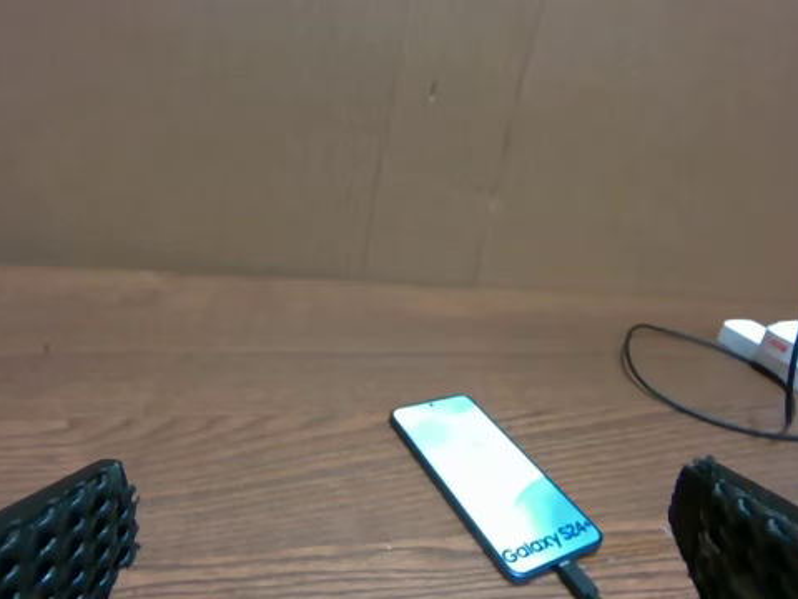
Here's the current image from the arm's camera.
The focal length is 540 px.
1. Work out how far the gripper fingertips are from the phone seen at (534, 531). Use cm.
Distance is 27.5 cm.
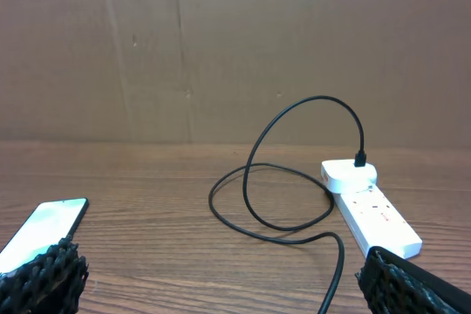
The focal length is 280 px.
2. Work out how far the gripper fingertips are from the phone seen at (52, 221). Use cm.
Distance is 39.2 cm.
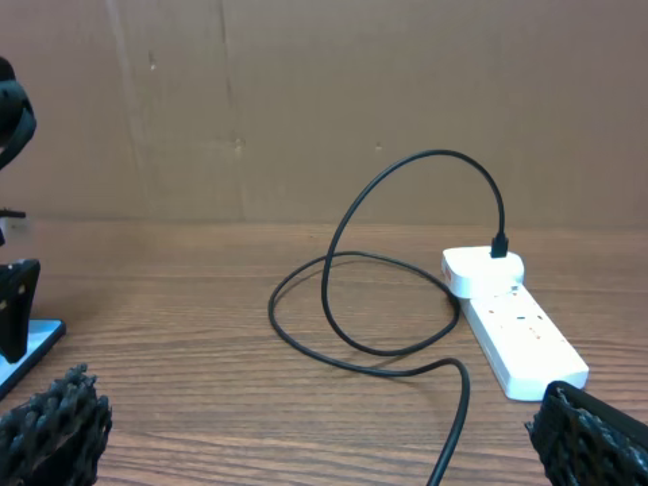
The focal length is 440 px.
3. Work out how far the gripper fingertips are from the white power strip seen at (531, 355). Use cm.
Distance is 30.0 cm.
